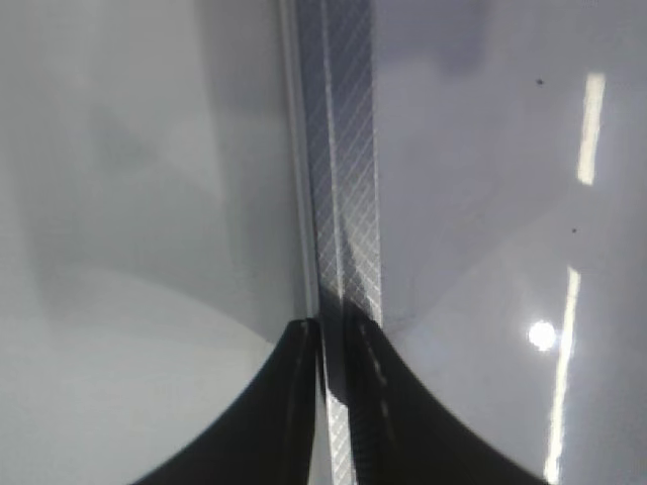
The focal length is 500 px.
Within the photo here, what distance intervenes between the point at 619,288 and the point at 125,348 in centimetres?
14.2

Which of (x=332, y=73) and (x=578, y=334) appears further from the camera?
(x=578, y=334)

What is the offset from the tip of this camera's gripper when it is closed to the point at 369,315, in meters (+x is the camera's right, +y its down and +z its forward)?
(0.009, -0.013, 0.006)

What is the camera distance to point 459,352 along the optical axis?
145mm

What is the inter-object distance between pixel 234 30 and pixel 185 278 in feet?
0.194

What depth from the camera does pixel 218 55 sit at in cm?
11.0

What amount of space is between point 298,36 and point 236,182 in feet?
0.119

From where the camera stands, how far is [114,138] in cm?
10.9

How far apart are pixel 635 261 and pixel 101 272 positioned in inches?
5.88

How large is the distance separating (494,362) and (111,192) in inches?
4.56

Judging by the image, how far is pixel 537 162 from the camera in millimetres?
132

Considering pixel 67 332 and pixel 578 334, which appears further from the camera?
pixel 578 334

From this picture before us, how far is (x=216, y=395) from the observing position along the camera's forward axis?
13.6 centimetres

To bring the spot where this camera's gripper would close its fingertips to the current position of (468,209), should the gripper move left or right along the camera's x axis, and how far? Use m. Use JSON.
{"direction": "right", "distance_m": 0.035}

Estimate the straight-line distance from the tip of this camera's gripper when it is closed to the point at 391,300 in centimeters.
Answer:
2.5

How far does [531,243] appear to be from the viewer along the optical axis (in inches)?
5.48

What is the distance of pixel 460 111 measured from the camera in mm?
122

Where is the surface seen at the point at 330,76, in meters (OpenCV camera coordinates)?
(0.001, -0.033, 0.110)

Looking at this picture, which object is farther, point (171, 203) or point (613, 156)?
point (613, 156)

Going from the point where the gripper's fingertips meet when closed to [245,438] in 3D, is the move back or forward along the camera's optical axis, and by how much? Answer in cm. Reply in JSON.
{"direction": "back", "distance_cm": 4.9}

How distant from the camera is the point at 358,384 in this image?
9.8cm

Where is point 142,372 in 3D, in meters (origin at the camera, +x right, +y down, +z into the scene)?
(-0.046, 0.037, 0.127)

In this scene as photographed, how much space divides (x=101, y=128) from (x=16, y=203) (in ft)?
0.079

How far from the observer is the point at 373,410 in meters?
0.081

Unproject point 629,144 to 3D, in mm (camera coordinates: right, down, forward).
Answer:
(83, -22, 137)
